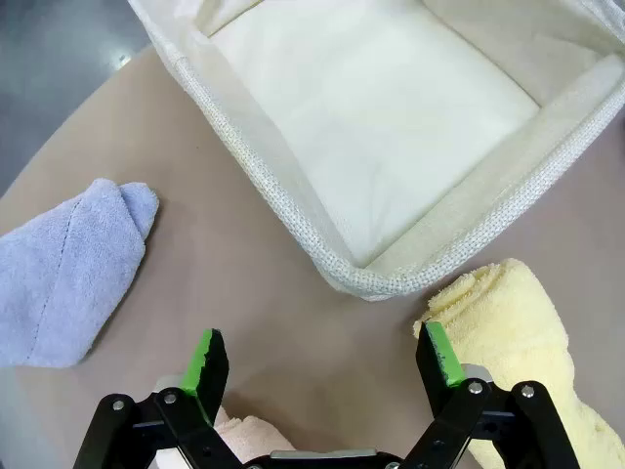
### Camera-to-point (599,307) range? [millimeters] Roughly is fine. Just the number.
213

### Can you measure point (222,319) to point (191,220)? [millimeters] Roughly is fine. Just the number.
80

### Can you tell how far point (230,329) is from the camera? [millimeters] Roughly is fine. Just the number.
253

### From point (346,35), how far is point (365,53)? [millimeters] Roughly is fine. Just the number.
25

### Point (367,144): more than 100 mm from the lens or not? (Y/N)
Y

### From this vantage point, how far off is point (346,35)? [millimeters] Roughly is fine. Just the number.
261

